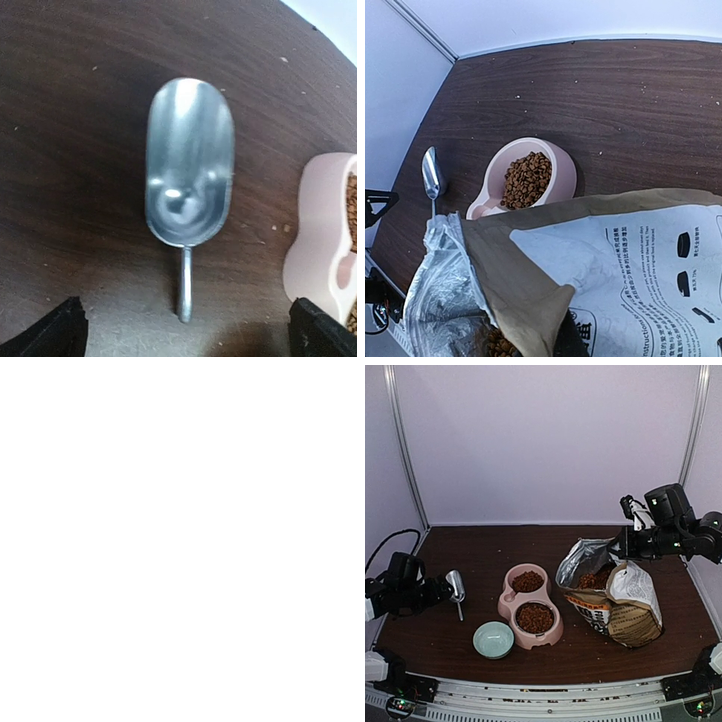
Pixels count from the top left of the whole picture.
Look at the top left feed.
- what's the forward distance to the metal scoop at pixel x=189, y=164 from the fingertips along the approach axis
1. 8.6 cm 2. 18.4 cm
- 1.
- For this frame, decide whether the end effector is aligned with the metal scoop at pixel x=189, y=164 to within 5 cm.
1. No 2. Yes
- 2.
